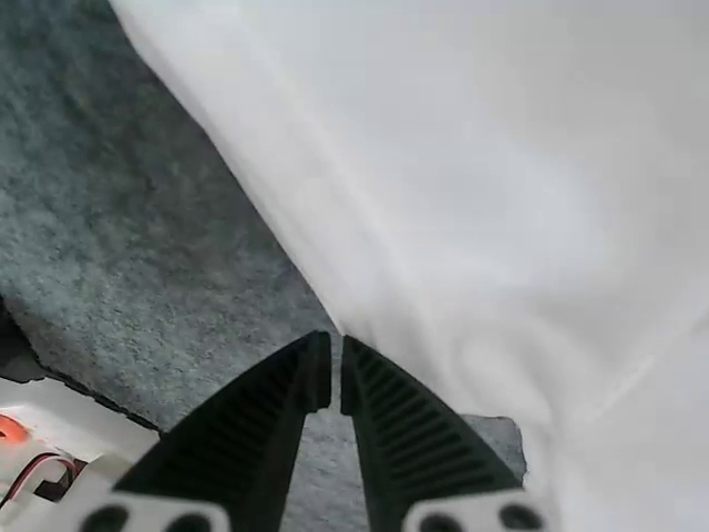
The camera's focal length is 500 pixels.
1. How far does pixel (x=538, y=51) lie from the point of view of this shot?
Roughly 0.077 meters from the viewpoint.
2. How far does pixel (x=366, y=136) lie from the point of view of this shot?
Roughly 0.096 meters from the viewpoint.
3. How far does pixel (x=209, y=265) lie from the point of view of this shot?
Roughly 0.137 meters from the viewpoint.
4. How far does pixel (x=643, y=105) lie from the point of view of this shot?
Roughly 0.078 meters from the viewpoint.
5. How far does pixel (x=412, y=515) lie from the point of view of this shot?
Roughly 0.074 meters from the viewpoint.
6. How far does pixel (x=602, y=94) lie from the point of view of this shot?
Roughly 0.079 meters from the viewpoint.
